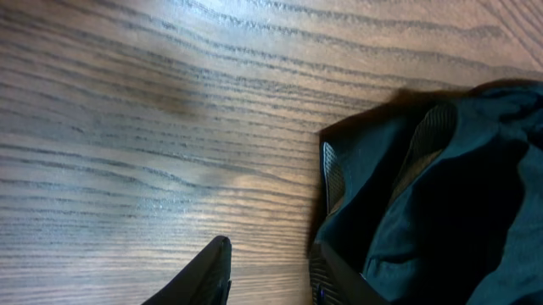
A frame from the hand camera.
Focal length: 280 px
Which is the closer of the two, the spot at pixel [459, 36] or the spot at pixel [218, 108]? The nearer one is the spot at pixel [218, 108].
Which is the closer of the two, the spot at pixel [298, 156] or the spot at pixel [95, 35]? The nearer one is the spot at pixel [95, 35].
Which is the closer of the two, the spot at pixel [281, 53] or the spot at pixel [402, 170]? The nearer one is the spot at pixel [281, 53].
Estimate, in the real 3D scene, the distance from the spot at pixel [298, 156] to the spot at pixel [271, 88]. About 4.3 centimeters, straight-line.
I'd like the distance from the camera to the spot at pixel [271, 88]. The spot at pixel [271, 88] sits about 12.3 centimeters away.
